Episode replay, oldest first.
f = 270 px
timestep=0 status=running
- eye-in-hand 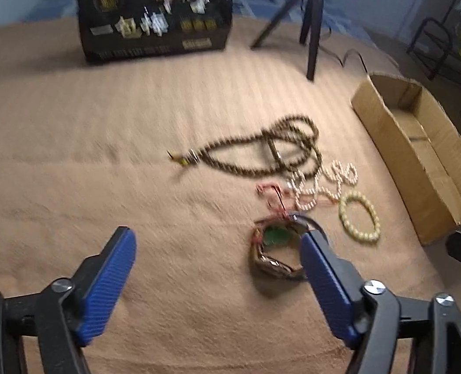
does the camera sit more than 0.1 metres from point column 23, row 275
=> Yes.
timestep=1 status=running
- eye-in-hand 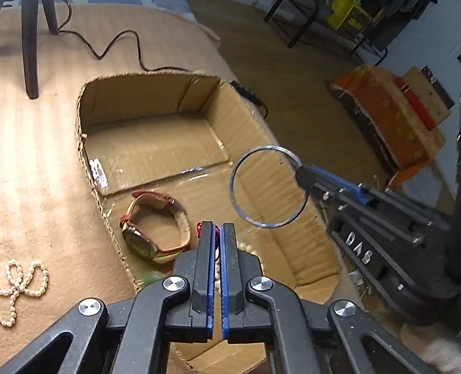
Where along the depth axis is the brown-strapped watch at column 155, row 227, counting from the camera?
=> 0.233 metres.
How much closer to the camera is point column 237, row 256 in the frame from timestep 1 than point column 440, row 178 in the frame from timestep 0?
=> 0.250 metres.
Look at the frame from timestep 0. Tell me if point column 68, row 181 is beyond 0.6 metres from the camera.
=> No.
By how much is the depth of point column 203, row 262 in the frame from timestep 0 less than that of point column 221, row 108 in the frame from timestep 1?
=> 0.076 metres.
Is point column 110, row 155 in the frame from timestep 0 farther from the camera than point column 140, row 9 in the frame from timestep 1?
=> No.
